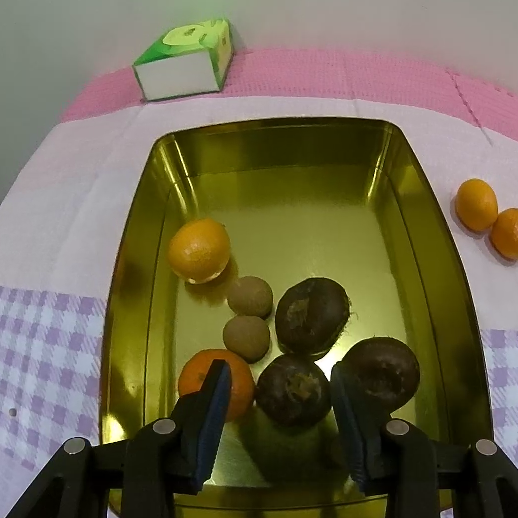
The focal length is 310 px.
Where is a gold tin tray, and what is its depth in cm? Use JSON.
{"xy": [331, 197], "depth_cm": 20.9}
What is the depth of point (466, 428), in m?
0.120
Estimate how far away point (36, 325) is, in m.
0.176
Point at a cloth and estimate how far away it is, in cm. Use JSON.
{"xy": [40, 321], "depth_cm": 17.7}
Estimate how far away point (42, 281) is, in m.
0.192
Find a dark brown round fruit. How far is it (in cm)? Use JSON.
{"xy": [292, 390], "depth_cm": 13.2}
